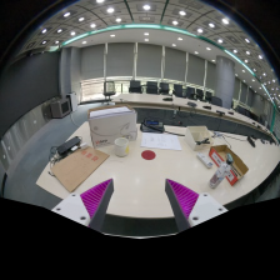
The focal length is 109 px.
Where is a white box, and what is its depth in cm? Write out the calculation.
Location: (113, 124)
Endpoints: (90, 129), (135, 122)
Size in pixels = sqrt((135 - 90)^2 + (129 - 122)^2) = 46 px
Actual size ≈ 29.5 cm
Depth = focal length * actual size / size in pixels = 109 * 29.5 / 46 = 69.9 cm
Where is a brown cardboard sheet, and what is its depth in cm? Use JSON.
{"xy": [79, 168], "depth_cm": 54.1}
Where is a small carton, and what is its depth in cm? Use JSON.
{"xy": [200, 134], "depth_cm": 79.2}
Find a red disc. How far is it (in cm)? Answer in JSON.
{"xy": [149, 157], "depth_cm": 67.4}
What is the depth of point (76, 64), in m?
3.239
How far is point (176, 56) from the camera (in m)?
4.105
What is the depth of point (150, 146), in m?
0.758
